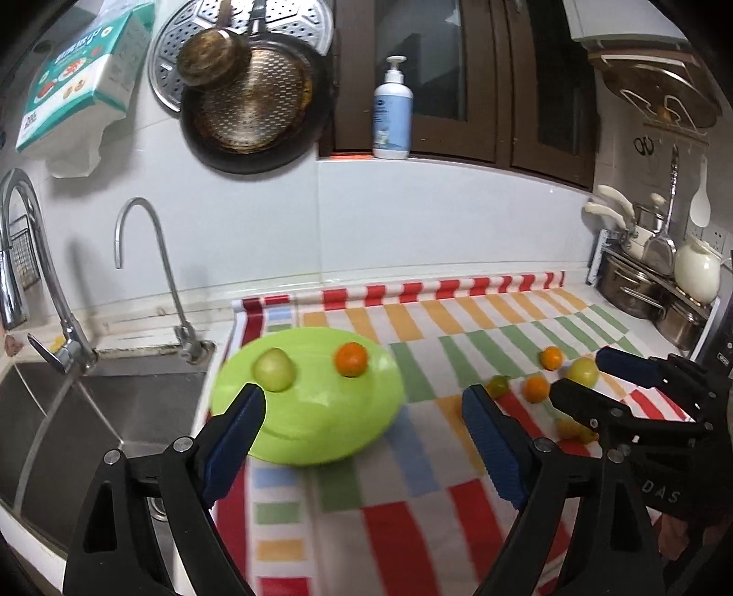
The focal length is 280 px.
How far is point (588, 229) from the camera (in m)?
0.550
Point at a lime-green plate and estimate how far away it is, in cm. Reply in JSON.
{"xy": [316, 427], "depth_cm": 27.1}
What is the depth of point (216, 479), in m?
0.063
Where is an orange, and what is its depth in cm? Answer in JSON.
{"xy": [351, 359], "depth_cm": 32.5}
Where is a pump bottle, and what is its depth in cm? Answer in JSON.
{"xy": [392, 115], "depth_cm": 36.3}
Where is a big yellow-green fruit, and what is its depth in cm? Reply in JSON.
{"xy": [583, 372], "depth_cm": 28.0}
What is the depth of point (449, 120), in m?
0.435
